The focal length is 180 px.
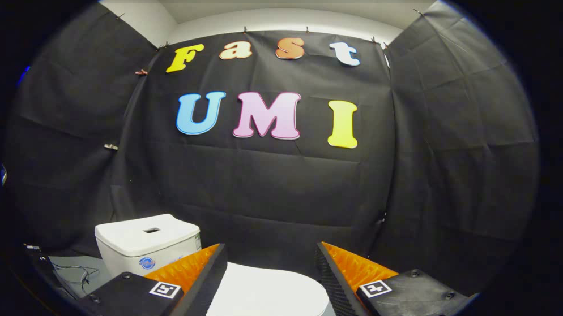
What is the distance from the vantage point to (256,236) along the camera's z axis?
1.003 metres

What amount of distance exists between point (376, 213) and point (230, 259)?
1003 millimetres

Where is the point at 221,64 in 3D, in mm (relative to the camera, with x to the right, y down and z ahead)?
(-425, -784, 1097)

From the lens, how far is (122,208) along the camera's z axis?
93.9 centimetres

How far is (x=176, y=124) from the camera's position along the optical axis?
106.3 cm

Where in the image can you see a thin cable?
(85, 280)

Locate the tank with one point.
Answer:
[148, 239]

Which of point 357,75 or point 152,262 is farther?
point 357,75

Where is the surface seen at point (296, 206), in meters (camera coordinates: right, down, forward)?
(0.086, 0.311, 0.999)

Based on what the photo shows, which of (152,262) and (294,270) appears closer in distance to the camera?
(152,262)

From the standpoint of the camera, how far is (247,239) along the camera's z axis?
3.294 feet

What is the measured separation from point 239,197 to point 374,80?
1266 mm

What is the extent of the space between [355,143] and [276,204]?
61.2 cm

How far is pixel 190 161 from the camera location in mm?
1048

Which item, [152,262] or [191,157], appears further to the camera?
[191,157]

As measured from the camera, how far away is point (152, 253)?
343 millimetres

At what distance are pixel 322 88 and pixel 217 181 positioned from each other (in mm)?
922

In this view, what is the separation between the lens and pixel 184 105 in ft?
3.518

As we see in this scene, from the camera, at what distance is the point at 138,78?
994mm
